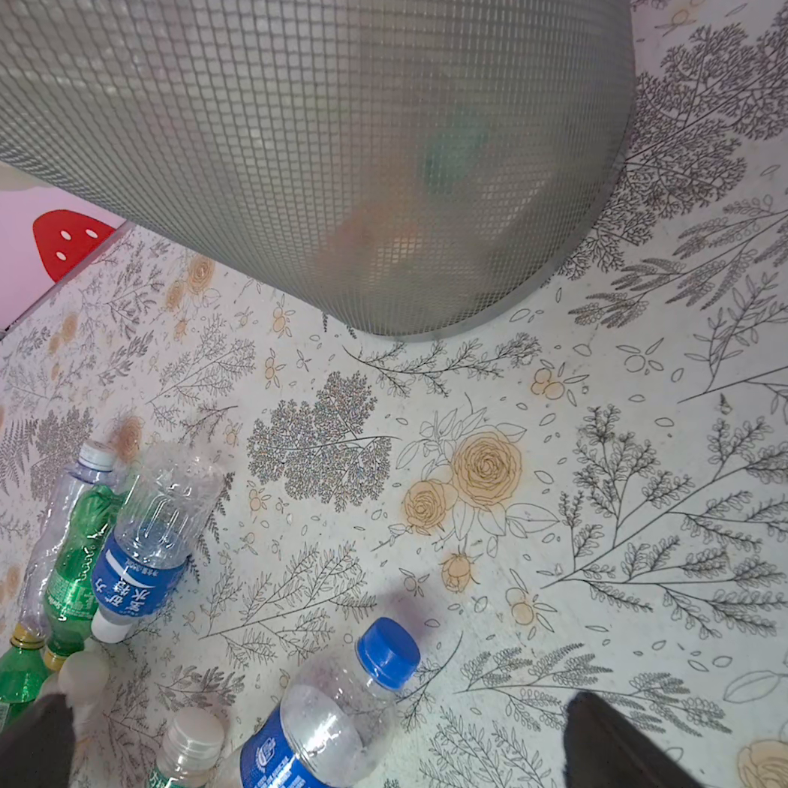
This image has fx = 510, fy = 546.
(1) The gripper tips — how far from the blue-capped bottle at x=320, y=744? Round it.
Solution: around 19 cm
